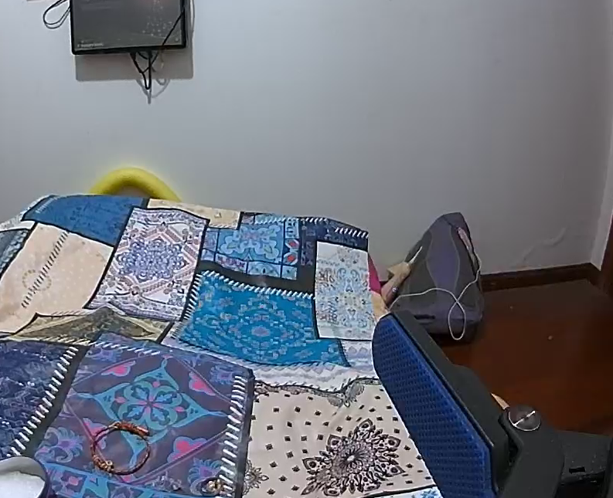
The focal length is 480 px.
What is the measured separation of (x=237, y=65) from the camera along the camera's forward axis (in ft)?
4.968

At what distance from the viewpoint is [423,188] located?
1789 millimetres

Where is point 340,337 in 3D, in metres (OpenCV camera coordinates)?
(0.061, 0.147, 0.791)

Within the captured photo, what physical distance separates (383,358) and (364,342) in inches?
26.64

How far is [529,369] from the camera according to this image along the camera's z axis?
5.004 feet

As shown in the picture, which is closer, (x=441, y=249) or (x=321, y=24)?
(x=321, y=24)

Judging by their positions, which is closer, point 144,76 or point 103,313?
point 103,313

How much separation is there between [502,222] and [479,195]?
18.4cm

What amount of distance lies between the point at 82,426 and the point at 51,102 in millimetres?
1419

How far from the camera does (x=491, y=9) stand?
1566 millimetres

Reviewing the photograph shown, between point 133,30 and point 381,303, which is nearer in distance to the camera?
point 381,303

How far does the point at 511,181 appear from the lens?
1.843 metres

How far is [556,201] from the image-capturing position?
75.61 inches

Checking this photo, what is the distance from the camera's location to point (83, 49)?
4.395 feet

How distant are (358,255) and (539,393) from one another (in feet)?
3.071

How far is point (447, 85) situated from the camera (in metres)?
1.650

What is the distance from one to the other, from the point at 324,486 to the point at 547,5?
1.928 m

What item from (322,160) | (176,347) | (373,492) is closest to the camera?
(373,492)

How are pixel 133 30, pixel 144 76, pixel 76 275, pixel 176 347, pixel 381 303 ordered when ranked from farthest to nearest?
pixel 144 76, pixel 133 30, pixel 381 303, pixel 76 275, pixel 176 347

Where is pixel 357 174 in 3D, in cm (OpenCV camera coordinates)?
(19.0, -26.2, 172.9)

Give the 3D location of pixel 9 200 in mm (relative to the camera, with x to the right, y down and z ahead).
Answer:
(-1124, -167, 1566)

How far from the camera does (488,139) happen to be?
5.759ft

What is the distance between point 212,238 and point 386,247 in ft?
3.421
